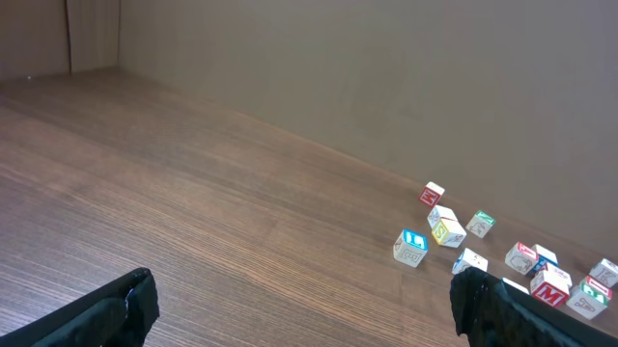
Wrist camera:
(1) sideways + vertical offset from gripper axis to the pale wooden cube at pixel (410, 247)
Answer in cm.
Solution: 12.3 cm right / 17.5 cm down
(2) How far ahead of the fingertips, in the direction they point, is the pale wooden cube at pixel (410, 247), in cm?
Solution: about 23.2 cm
